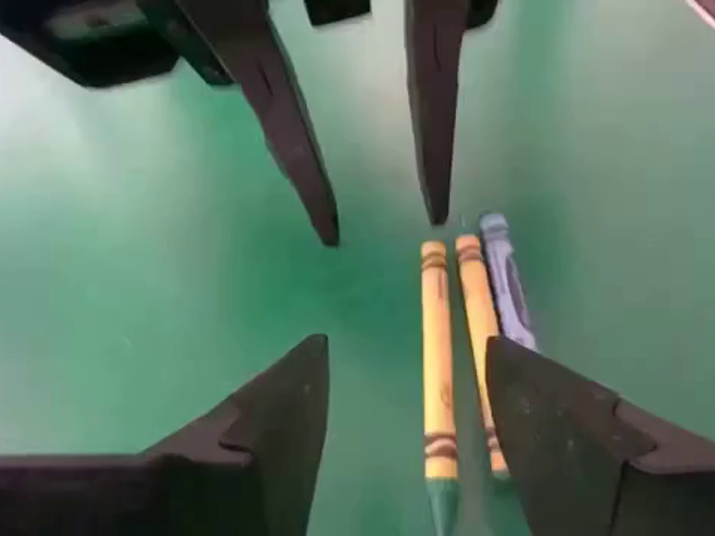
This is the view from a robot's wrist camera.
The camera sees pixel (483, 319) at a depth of 5.6 inches.
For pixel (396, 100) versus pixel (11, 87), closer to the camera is pixel (396, 100).
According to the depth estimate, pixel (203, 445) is 2.3 inches from the camera.
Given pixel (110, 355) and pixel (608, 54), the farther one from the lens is pixel (608, 54).
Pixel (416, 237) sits 7.0 inches from the camera.
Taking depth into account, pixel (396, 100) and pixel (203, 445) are 7.9 inches apart.
